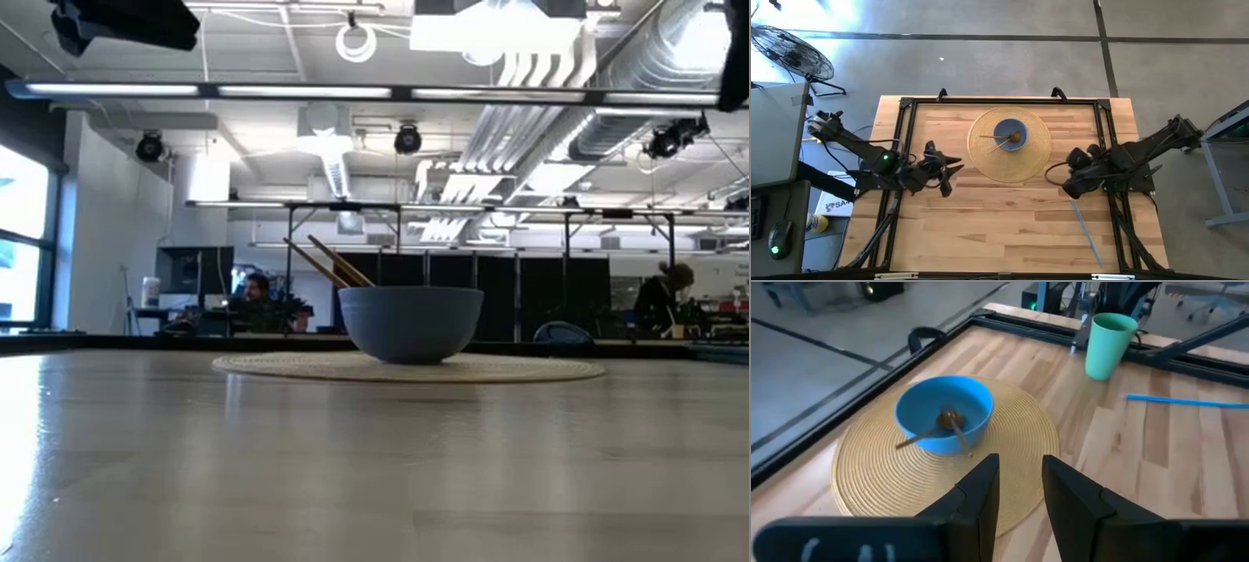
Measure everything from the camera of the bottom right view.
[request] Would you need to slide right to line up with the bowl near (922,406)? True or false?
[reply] false
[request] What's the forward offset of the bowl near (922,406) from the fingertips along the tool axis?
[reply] ~33.3 centimetres
